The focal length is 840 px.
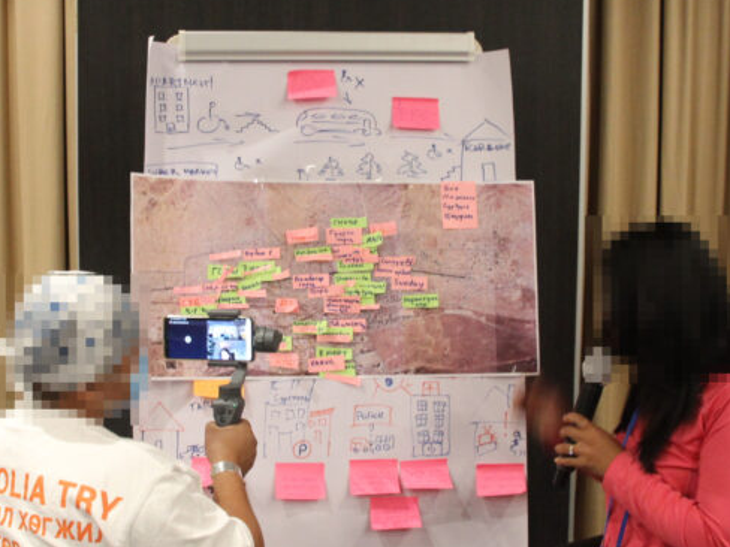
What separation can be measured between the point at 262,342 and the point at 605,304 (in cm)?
61

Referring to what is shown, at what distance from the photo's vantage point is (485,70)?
6.29 ft

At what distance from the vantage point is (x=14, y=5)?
8.90 ft

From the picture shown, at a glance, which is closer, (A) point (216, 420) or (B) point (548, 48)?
(A) point (216, 420)

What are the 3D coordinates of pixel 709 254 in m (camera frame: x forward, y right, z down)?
(1.42, 0.57, -0.03)

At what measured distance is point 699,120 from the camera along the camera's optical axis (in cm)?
275

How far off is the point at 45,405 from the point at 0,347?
0.11 metres

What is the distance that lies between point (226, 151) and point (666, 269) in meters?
0.96

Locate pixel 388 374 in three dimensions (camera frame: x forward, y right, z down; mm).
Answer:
(1893, 50, 226)

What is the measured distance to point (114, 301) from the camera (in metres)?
1.18

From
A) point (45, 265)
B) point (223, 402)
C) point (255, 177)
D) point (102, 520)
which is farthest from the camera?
point (45, 265)

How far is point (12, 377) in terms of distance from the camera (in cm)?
118

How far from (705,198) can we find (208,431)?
6.68 ft

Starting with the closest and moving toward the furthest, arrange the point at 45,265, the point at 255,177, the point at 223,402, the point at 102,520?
the point at 102,520 → the point at 223,402 → the point at 255,177 → the point at 45,265

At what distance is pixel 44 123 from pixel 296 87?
1.23 meters

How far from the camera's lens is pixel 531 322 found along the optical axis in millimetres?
1919

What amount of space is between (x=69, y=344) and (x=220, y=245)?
0.71m

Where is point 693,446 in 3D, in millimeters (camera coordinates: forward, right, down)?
(1477, 565, 298)

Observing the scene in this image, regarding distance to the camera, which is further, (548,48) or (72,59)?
(72,59)

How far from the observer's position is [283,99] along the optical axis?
188 centimetres

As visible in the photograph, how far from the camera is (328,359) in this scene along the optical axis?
1.88 metres

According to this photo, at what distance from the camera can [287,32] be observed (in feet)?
6.21
